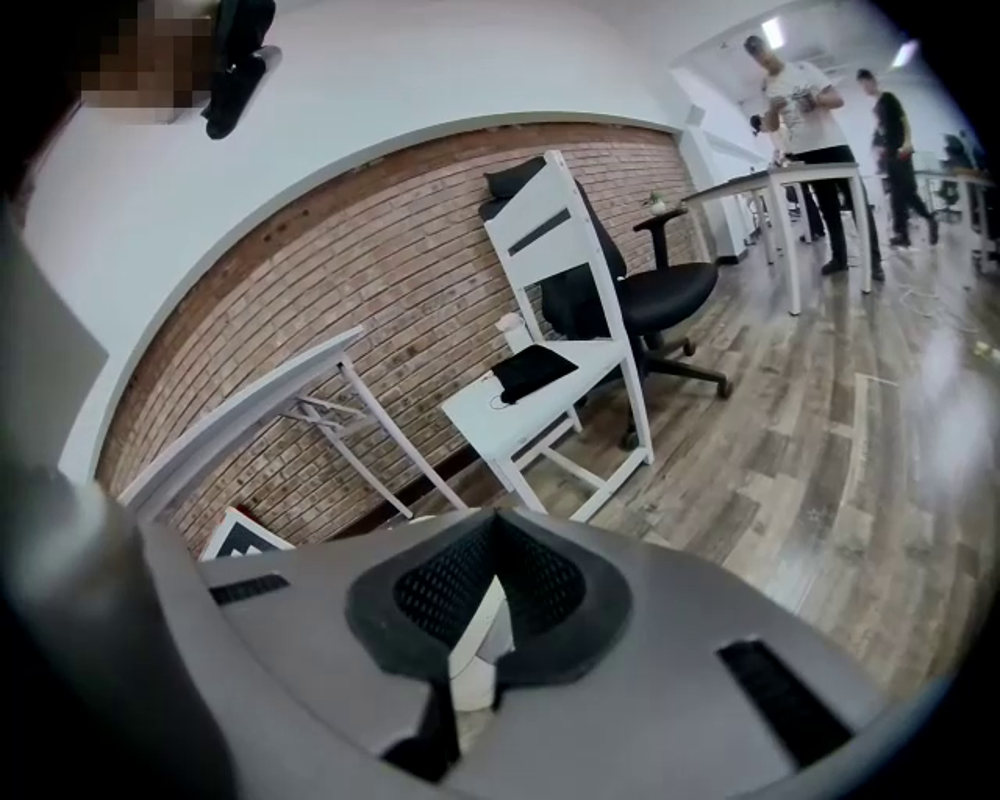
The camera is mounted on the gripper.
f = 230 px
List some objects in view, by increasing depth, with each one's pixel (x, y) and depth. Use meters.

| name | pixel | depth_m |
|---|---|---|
| white wooden chair | [582, 386] | 0.437 |
| black office chair | [661, 299] | 0.524 |
| black cloth | [533, 367] | 0.534 |
| white bottle | [513, 327] | 0.658 |

